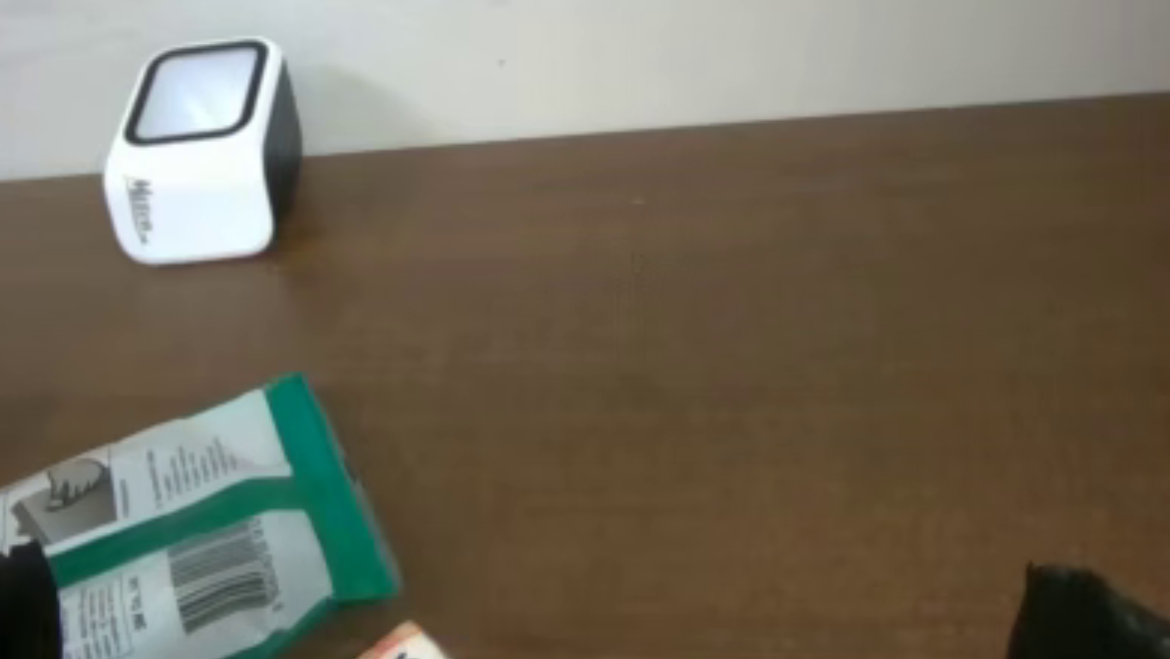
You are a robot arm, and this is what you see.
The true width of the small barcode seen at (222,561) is three centimetres.
